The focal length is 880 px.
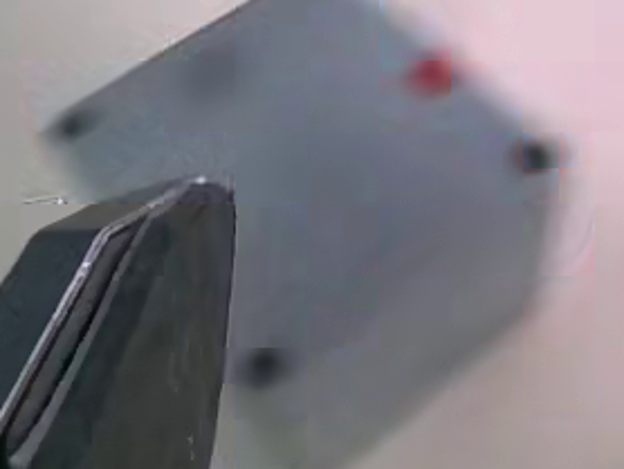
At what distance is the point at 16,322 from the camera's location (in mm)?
70

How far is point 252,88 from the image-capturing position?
0.580ft

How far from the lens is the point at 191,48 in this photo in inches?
7.33

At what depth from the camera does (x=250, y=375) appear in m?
0.14

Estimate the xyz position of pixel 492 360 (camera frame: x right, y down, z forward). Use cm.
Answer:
(4.1, 2.8, 19.6)

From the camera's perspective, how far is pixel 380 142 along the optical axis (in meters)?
0.17

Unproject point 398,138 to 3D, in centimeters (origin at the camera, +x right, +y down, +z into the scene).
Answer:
(1.6, -1.8, 16.5)

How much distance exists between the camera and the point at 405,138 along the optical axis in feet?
0.54

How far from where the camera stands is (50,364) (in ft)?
0.22

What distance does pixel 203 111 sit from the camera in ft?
0.58

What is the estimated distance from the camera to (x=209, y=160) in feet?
0.56

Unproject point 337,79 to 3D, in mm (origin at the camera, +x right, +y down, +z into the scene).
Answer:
(5, -31, 175)
